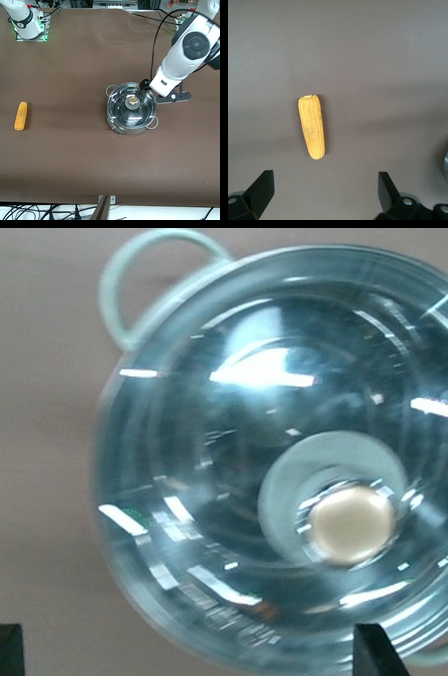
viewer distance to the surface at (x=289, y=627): 35.0 cm
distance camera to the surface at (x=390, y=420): 36.2 cm
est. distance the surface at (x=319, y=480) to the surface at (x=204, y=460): 13.9 cm
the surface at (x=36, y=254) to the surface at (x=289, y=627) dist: 30.1 cm
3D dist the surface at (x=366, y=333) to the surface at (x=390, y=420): 6.0 cm
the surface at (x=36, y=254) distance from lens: 38.2 cm
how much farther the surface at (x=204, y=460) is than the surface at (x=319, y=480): 12.7 cm
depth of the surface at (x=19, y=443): 41.6 cm
